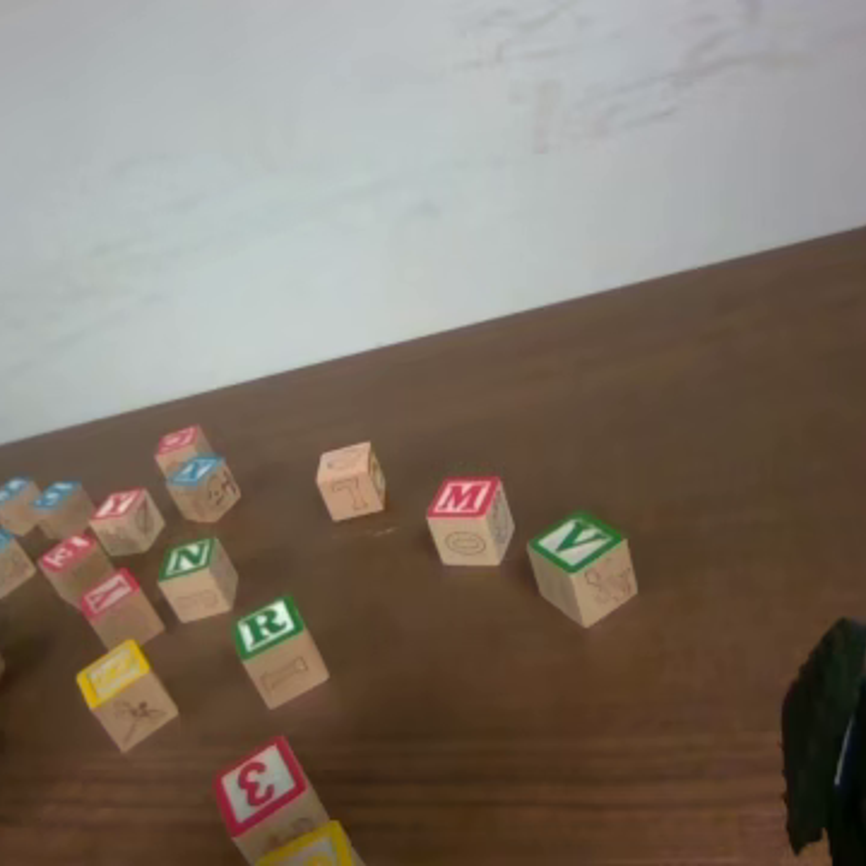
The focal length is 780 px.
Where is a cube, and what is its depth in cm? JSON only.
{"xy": [472, 525], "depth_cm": 36.4}
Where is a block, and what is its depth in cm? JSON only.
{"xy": [578, 554], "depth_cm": 31.4}
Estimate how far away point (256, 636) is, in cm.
34.2
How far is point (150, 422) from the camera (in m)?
0.69
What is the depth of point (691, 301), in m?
0.53
